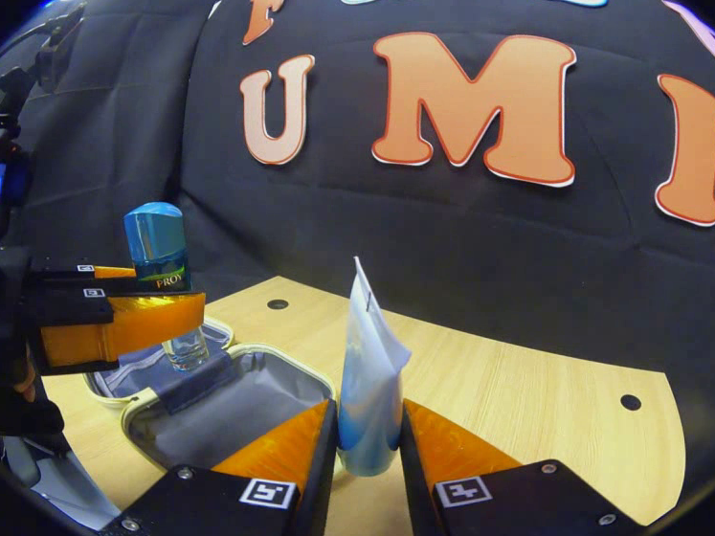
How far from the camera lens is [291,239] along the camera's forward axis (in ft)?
2.530

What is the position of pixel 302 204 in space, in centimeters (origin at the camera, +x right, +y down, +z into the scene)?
(-12.8, -16.8, 69.7)

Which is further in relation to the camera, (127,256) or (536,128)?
(127,256)

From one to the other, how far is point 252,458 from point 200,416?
1.274ft

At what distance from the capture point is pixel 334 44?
1.604 ft

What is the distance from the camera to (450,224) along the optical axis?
53.7 centimetres

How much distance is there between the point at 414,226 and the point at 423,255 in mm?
69

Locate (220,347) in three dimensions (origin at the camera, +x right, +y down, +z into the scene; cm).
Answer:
(-23.2, 15.3, 46.9)

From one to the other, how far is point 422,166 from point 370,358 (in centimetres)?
48.5

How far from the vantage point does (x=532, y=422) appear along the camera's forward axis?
381mm

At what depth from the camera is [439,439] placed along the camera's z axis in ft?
0.321

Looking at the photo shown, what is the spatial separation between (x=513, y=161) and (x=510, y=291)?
0.902ft

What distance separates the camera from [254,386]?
0.461 metres

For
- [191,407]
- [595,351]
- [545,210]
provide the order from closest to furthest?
[191,407]
[545,210]
[595,351]

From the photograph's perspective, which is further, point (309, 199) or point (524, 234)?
point (309, 199)

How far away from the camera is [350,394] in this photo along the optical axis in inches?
4.42

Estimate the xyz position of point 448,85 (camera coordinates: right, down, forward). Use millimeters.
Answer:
(150, -348, 416)

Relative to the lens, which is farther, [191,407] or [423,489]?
[191,407]

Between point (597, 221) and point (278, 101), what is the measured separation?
720mm

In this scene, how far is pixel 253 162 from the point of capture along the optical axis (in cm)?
72.2

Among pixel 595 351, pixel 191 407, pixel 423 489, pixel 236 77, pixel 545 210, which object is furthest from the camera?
pixel 236 77

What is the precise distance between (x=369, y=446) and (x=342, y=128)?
0.603 meters

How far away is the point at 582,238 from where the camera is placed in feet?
1.356
